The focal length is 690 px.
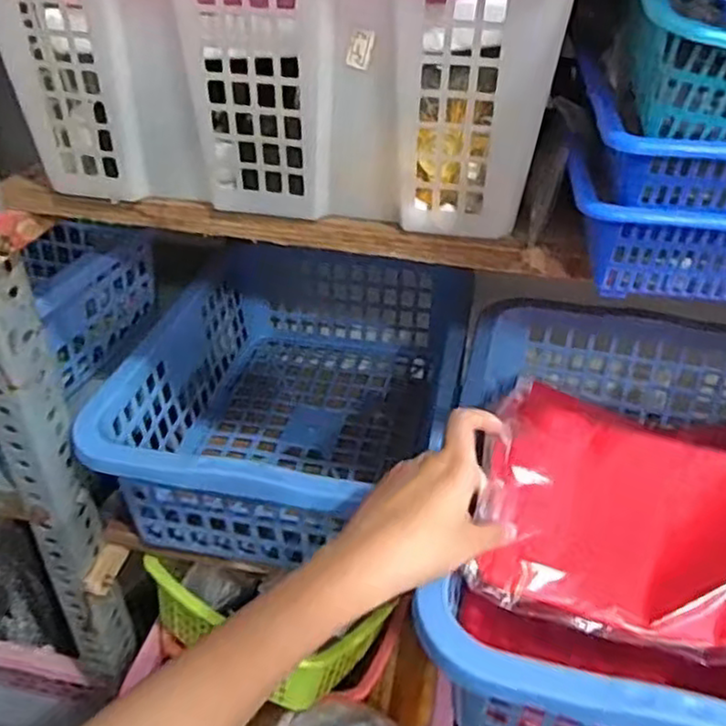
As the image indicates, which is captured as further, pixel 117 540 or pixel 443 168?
pixel 117 540

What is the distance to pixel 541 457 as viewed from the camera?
50.6cm

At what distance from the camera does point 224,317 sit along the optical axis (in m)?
0.838

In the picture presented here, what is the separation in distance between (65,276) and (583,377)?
518 mm

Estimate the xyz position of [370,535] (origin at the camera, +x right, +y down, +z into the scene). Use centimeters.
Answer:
(0.4, 9.6, 40.4)

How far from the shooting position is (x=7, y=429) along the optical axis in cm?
54.1

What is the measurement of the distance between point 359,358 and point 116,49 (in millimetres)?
572

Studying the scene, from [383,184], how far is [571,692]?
1.025 feet

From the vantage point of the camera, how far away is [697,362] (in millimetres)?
695

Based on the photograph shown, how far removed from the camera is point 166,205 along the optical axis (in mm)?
433

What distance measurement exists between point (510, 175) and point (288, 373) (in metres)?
0.531

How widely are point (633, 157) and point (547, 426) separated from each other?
29.4 cm

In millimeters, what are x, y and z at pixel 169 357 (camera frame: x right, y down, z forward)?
(-199, -11, 710)

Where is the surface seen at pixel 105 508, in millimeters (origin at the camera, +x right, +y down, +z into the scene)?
(-252, 137, 692)

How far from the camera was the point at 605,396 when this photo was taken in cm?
72.8

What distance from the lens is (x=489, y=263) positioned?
1.338ft

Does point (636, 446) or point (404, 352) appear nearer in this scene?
point (636, 446)

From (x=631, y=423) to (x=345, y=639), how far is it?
0.367m

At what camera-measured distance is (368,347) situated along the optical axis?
931mm

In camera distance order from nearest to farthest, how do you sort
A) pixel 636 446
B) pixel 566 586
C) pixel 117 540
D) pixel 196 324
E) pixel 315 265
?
pixel 566 586 < pixel 636 446 < pixel 117 540 < pixel 196 324 < pixel 315 265

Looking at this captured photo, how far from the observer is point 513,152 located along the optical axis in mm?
364

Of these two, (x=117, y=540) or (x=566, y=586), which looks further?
(x=117, y=540)

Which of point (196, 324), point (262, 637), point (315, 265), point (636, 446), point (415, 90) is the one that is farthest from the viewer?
point (315, 265)
